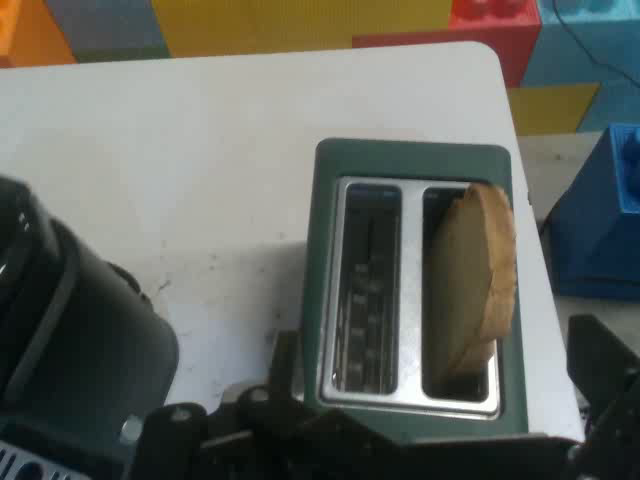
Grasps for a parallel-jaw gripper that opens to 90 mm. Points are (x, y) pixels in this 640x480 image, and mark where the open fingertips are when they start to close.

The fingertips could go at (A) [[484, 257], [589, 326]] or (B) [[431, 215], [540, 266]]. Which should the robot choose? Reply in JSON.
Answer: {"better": "B", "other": "finger_hits_object"}

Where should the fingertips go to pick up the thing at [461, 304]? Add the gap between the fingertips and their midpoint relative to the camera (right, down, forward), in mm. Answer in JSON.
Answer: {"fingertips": [[445, 265], [525, 270]], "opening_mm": 42, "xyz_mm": [90, 16, 332]}

